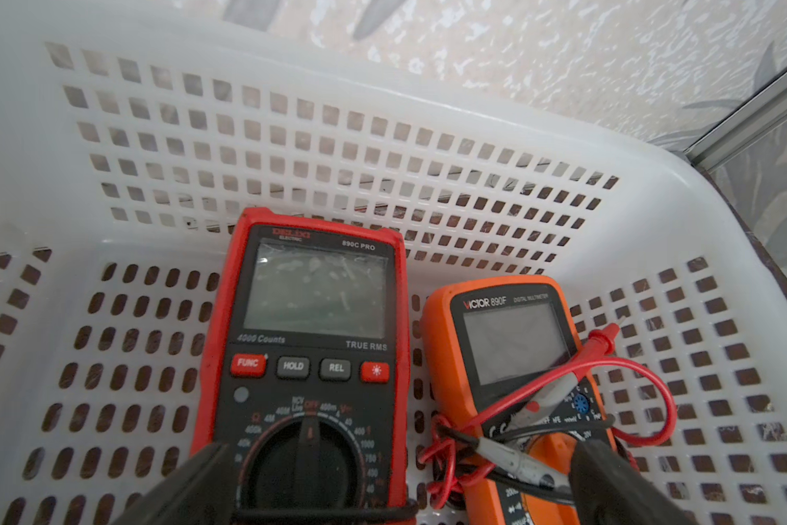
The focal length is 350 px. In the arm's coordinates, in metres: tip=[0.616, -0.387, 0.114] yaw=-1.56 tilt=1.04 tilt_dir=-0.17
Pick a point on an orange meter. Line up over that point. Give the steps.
Orange meter: pixel (499, 334)
Spot straight below the gripper: (374, 466)
Offset right in the image ≈ 0.062 m
Offset up in the image ≈ 0.054 m
Image right, in the arm's axes = (cos(yaw), sin(yaw)) = (cos(-1.56), sin(-1.56)) = (0.011, -1.000)
Image up, in the arm's axes = (-sin(yaw), cos(yaw)) = (1.000, 0.011)
Move = offset right * image right + offset up * image up = 0.062 * (0.011, -1.000) + 0.054 * (1.000, 0.011) = (0.055, -0.061) m
New position = tip + move = (0.616, -0.387) + (0.055, -0.061) = (0.671, -0.448) m
Distance to move = sqrt(0.055^2 + (-0.061)^2) = 0.082 m
Already lined up (within 0.02 m)? 0.082 >= 0.02, so no
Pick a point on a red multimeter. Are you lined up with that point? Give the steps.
Red multimeter: pixel (305, 373)
Spot straight below the gripper: (374, 466)
Offset right in the image ≈ -0.028 m
Offset up in the image ≈ 0.028 m
Image right, in the arm's axes = (cos(yaw), sin(yaw)) = (cos(-1.56), sin(-1.56)) = (0.011, -1.000)
Image up, in the arm's axes = (-sin(yaw), cos(yaw)) = (1.000, 0.011)
Move = offset right * image right + offset up * image up = -0.028 * (0.011, -1.000) + 0.028 * (1.000, 0.011) = (0.028, 0.028) m
New position = tip + move = (0.616, -0.387) + (0.028, 0.028) = (0.644, -0.359) m
Distance to move = sqrt(0.028^2 + 0.028^2) = 0.040 m
Lined up (within 0.02 m)? 0.040 >= 0.02, so no
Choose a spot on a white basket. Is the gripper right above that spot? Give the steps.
White basket: pixel (55, 82)
Spot straight below the gripper: (374, 466)
Offset right in the image ≈ -0.131 m
Offset up in the image ≈ 0.114 m
Image right, in the arm's axes = (cos(yaw), sin(yaw)) = (cos(-1.56), sin(-1.56)) = (0.011, -1.000)
Image up, in the arm's axes = (-sin(yaw), cos(yaw)) = (1.000, 0.011)
Move = offset right * image right + offset up * image up = -0.131 * (0.011, -1.000) + 0.114 * (1.000, 0.011) = (0.113, 0.132) m
New position = tip + move = (0.616, -0.387) + (0.113, 0.132) = (0.729, -0.255) m
Distance to move = sqrt(0.113^2 + 0.132^2) = 0.174 m
Lined up (within 0.02 m)? 0.174 >= 0.02, so no
